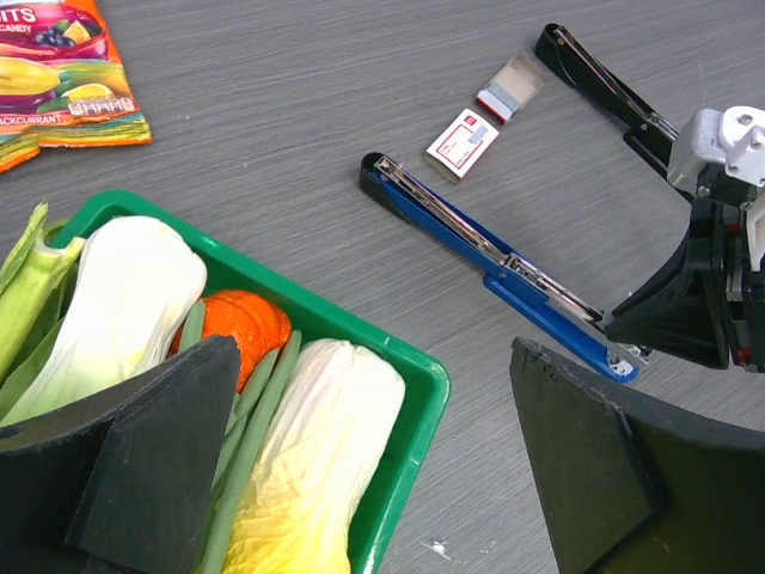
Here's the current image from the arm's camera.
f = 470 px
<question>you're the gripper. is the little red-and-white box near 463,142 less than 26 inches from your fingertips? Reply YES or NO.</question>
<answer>YES</answer>
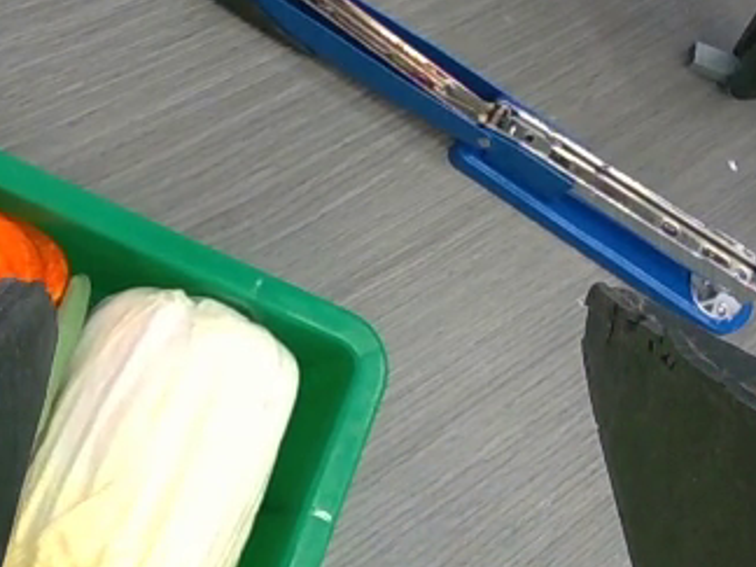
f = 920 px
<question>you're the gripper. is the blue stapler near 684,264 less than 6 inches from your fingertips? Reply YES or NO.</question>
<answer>NO</answer>
